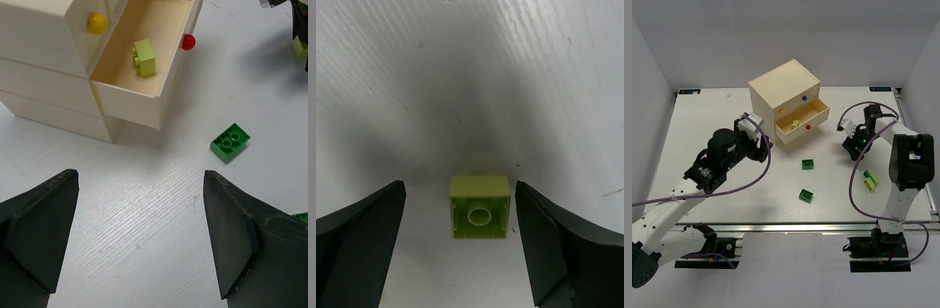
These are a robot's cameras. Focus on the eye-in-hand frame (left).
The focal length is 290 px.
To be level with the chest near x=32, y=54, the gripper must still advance 6.2 inches.
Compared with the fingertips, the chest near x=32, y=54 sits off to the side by 4.3 inches to the left.
